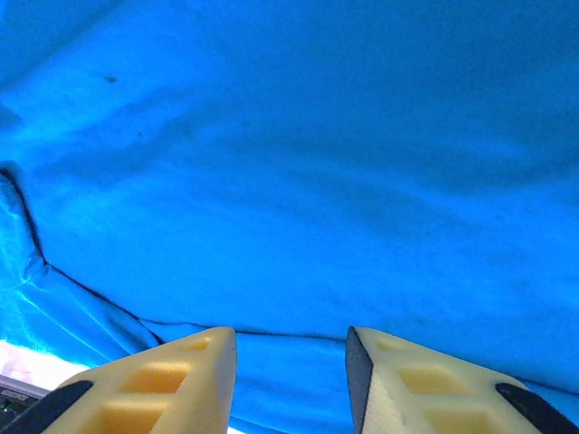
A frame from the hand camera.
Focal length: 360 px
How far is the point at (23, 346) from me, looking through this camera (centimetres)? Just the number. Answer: 33.5
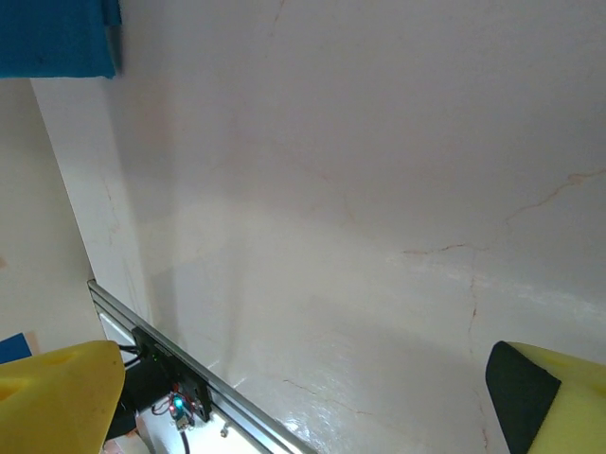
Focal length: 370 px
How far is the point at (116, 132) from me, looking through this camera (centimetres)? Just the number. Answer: 40.0
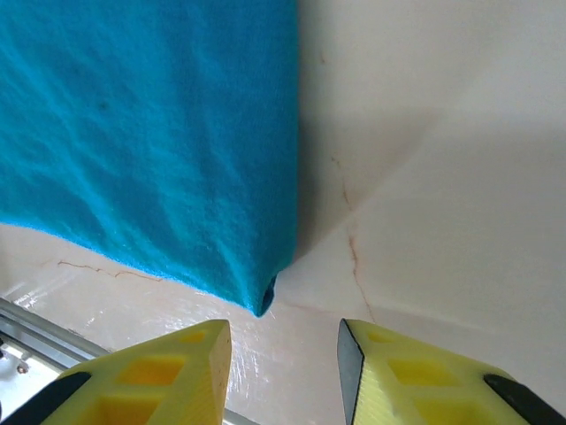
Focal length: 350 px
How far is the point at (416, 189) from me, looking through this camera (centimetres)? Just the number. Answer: 8.3
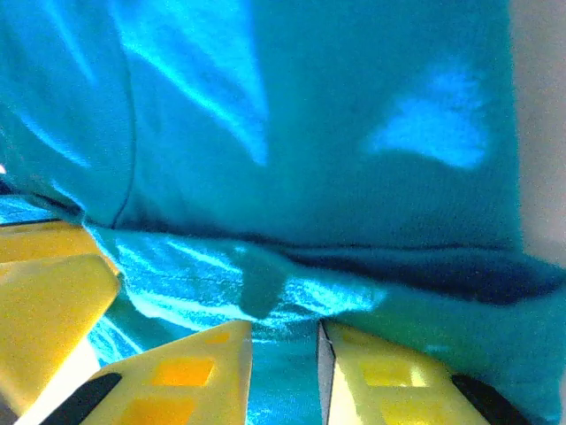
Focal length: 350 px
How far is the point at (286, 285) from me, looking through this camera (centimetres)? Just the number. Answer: 9.0
